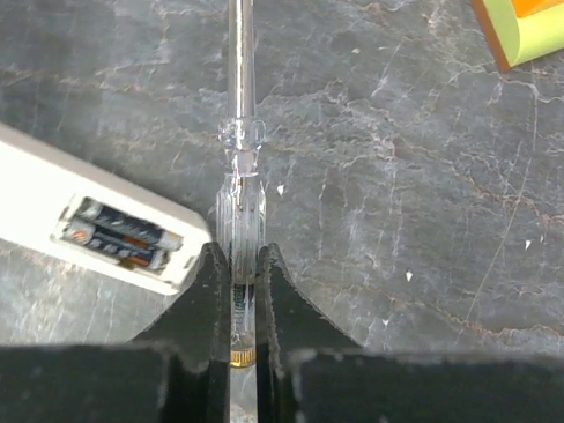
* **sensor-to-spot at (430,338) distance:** 23.9 cm
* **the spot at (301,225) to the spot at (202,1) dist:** 11.8 cm
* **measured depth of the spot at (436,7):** 24.1 cm
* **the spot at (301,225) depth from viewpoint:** 23.7 cm
